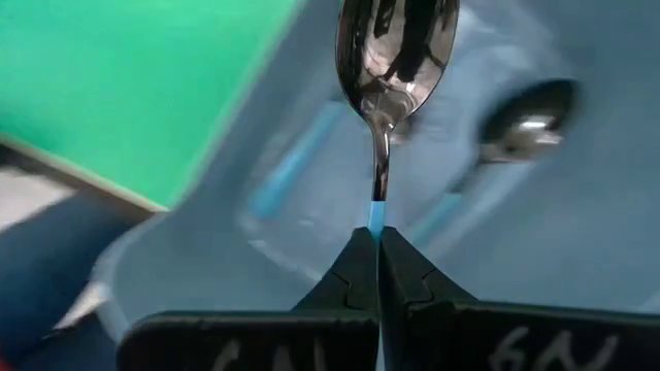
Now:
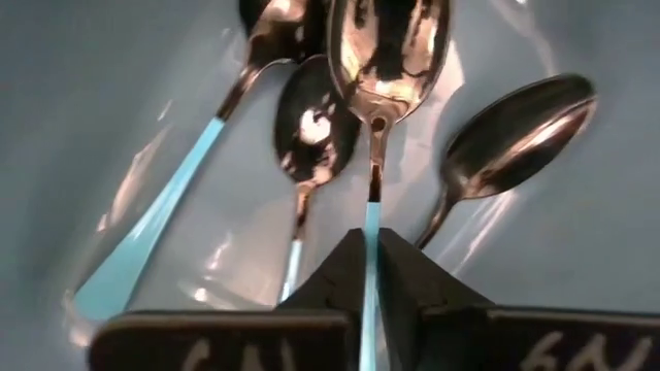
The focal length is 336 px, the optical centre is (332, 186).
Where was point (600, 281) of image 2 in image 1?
[586, 225]
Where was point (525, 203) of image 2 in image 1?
[539, 166]
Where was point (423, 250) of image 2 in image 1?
[458, 193]
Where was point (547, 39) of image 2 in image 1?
[567, 46]
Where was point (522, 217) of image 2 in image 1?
[536, 177]
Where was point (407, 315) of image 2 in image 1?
on the gripper
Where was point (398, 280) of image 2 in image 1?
on the gripper
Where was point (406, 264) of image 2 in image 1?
on the gripper
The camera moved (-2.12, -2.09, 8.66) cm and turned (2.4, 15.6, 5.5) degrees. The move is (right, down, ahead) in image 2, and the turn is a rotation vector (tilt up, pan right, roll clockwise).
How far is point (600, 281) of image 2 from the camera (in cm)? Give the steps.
In image 1: (586, 225)
Lens distortion: small
Without the rotation = (586, 225) rotated by (-2.4, -15.6, -5.5) degrees = (468, 216)
Disparity in x = 468 - 600 = -132 px
Pixels from centre = 468 - 332 = 136 px
Depth = (focal length * move right - pixels from centre * move ahead) / disparity = (336 * (-2.12) - 136 * 8.66) / (-132) = (-712.32 - 1177.76) / (-132) = -1890.08 / (-132) = 14.3 cm
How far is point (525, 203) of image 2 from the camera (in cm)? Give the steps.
In image 1: (539, 166)
Lens distortion: small
Without the rotation = (539, 166) rotated by (-2.4, -15.6, -5.5) degrees = (427, 168)
Disparity in x = 427 - 525 = -98 px
Pixels from centre = 427 - 332 = 95 px
Depth = (focal length * move right - pixels from centre * move ahead) / disparity = (336 * (-2.12) - 95 * 8.66) / (-98) = (-712.32 - 822.7) / (-98) = -1535.02 / (-98) = 15.7 cm
